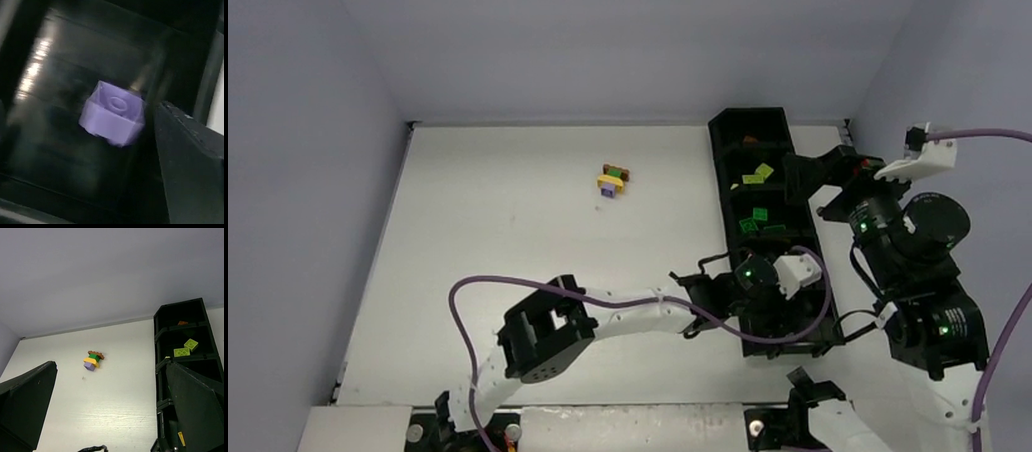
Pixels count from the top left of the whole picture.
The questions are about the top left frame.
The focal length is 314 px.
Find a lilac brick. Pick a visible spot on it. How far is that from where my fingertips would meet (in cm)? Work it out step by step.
Where the fingertips would meet: pixel (76, 107), depth ≈ 14.9 cm
Lilac brick: pixel (112, 113), depth ≈ 19.9 cm
Forward = object depth - fingertip depth = 19.9 - 14.9 = 5.0 cm
Right of the fingertips ≈ 2.1 cm
Down from the fingertips ≈ 1.0 cm
Total distance = √(forward² + right² + down²) = √(5.0² + 2.1² + 1.0²) = 5.5 cm
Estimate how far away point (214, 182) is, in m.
0.077
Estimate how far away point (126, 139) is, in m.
0.199
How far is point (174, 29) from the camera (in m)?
0.231
